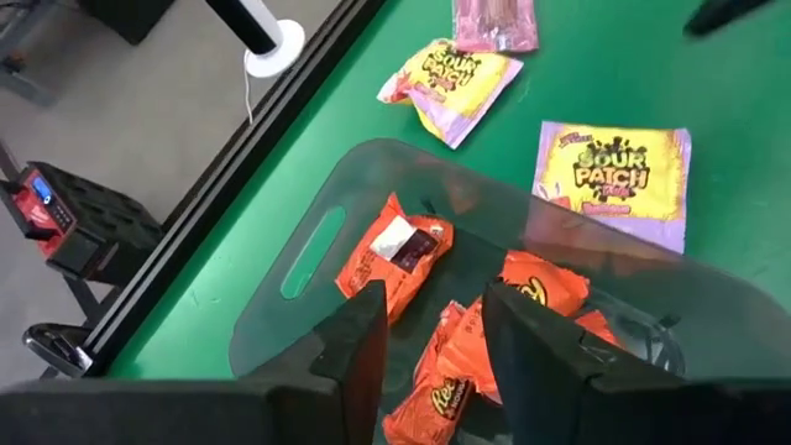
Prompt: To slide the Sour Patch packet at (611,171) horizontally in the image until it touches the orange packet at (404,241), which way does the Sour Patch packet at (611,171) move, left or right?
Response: Left

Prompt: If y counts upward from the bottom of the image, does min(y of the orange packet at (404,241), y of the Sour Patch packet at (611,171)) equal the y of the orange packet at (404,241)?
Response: Yes

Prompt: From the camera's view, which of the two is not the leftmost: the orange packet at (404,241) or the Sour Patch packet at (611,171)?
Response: The Sour Patch packet

